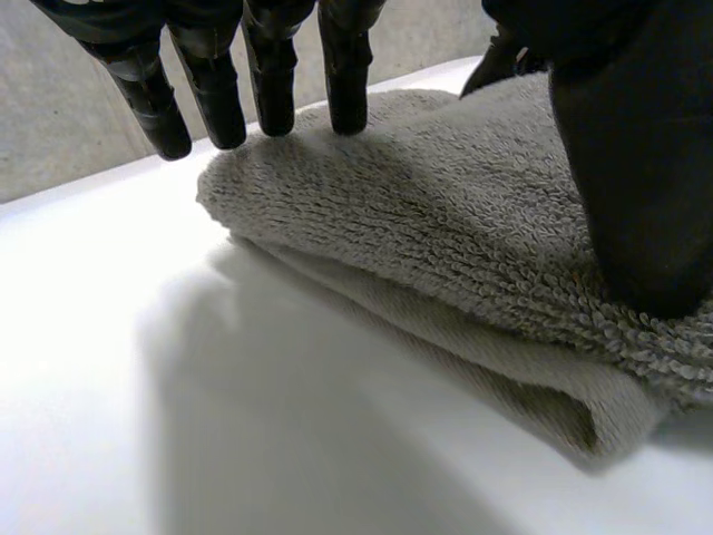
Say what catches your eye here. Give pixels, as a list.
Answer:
- white table (167, 390)
- folded grey terry towel (446, 224)

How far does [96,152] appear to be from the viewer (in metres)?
0.554

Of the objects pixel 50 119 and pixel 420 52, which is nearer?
pixel 50 119

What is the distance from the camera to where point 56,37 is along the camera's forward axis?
0.515m

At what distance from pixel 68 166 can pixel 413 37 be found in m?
0.575

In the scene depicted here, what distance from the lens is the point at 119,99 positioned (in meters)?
0.557

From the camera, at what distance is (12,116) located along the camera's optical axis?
508mm

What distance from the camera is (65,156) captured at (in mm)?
539

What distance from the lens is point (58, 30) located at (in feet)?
1.689

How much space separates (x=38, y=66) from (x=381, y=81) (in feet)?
1.574

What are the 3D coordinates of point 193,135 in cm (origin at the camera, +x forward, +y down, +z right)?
(60.3, -18.8, -22.7)

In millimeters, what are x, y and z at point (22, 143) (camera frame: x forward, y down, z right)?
(516, -153, -399)

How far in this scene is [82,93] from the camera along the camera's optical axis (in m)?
0.536

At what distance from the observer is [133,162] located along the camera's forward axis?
57.6 cm

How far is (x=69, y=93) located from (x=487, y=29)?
71.3 centimetres

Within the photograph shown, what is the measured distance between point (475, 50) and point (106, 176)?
0.674 m
